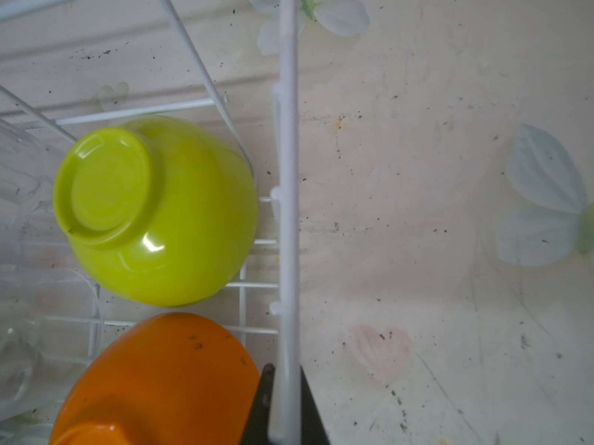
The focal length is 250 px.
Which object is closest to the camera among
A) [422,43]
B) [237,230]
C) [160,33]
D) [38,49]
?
[237,230]

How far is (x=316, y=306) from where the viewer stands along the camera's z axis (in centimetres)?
16.8

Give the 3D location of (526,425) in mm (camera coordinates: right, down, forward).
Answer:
(127, 105, 140)

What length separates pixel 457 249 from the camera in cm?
16.2

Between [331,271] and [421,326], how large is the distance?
6.3cm

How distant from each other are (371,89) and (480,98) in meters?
0.070

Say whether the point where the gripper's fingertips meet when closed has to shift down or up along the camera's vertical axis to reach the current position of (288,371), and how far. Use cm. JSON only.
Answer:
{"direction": "up", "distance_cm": 1.8}

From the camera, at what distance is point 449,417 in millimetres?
146

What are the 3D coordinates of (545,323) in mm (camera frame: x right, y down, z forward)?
(141, 54, 148)

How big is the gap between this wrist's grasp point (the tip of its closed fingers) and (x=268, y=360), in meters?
0.084

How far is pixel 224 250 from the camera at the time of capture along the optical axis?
126 millimetres

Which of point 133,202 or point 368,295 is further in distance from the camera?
point 368,295

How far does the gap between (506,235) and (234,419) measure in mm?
181

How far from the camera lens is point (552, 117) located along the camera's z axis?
0.168m

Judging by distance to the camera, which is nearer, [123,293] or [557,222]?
[123,293]

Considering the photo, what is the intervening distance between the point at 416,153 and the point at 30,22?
0.405 meters

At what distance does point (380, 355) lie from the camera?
0.157 m

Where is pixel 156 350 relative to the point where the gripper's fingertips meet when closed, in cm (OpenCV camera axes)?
(-6.3, 0.4, 2.5)

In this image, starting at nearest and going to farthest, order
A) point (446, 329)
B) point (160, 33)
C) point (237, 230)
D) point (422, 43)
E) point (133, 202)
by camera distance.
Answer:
point (133, 202)
point (237, 230)
point (446, 329)
point (422, 43)
point (160, 33)

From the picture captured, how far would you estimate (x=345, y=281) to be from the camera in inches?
6.63

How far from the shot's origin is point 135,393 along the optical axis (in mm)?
99

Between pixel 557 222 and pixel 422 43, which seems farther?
pixel 422 43

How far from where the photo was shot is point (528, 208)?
0.160 meters

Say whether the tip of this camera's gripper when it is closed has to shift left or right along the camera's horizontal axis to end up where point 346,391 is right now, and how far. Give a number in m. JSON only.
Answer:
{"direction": "right", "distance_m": 0.038}

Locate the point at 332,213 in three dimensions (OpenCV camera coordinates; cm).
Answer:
(2.4, -0.5, 17.8)

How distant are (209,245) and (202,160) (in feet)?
0.126

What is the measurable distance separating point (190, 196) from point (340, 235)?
10.2cm
